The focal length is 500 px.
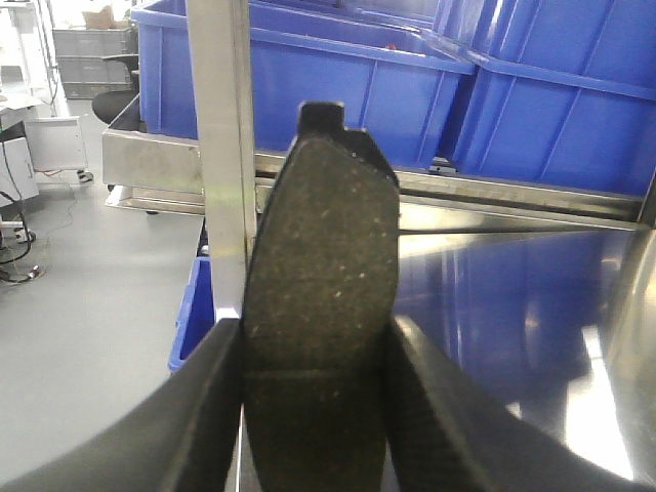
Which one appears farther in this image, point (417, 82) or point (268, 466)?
point (417, 82)

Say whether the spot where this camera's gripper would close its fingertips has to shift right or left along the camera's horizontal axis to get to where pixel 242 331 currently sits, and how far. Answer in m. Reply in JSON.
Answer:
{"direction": "left", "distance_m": 0.018}

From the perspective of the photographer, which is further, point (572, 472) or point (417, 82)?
point (417, 82)

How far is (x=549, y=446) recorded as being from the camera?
0.072m

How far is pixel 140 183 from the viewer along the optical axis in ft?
2.170

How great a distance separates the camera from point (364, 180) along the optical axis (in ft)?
0.354

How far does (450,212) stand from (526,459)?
2.114ft

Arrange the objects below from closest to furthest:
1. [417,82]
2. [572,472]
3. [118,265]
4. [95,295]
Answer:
[572,472], [417,82], [95,295], [118,265]

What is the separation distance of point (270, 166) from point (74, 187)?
238.1 centimetres

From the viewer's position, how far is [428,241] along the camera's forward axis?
0.661 m

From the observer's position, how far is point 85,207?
98.17 inches

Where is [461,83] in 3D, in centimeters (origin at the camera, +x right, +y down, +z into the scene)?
(21.6, -21.0, 75.6)

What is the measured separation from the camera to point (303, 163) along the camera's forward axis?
0.105m

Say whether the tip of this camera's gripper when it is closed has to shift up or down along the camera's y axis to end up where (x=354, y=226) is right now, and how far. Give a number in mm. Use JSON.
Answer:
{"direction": "up", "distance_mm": 30}

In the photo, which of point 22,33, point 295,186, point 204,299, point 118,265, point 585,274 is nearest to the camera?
point 295,186

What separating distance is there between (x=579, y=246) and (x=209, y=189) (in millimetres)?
480

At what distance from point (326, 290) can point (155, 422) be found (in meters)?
0.045

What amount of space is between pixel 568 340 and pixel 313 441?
44.8cm

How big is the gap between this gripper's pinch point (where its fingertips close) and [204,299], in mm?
1010

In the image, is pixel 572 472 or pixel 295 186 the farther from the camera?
pixel 295 186

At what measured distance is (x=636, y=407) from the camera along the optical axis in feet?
1.351

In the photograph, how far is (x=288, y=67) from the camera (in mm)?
698

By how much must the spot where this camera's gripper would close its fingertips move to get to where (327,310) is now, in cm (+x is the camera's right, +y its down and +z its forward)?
(0.2, -1.2, -1.2)

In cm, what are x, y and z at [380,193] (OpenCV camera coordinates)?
(1.4, -0.7, 11.0)

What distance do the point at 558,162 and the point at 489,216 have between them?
166 mm

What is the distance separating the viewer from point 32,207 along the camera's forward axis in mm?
2479

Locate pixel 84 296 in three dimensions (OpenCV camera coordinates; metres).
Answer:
(-0.843, 0.264, 1.841)
